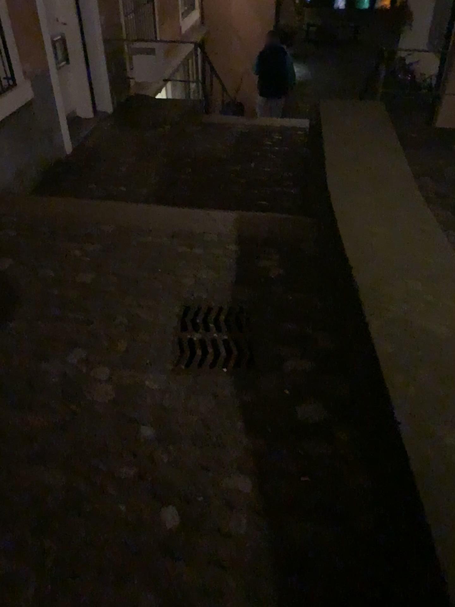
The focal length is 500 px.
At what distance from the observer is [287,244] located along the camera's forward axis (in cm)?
300

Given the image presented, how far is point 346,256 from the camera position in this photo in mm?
2316

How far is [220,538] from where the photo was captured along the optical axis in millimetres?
1554

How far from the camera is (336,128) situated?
3.52 metres

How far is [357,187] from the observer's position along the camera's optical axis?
275cm

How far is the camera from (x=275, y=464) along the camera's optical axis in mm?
1779

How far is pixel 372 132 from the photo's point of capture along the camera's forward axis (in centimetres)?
335

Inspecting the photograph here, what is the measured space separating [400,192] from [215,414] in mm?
1579

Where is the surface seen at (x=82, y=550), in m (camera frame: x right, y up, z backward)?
(-0.44, -0.78, -1.55)

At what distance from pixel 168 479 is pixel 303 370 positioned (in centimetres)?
76

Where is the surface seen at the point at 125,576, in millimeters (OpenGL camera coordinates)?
(-295, -817, -1477)

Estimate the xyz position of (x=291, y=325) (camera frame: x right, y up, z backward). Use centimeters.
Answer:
(31, -13, -243)

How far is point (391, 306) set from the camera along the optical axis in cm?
197

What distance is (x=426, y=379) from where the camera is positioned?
1.64 meters
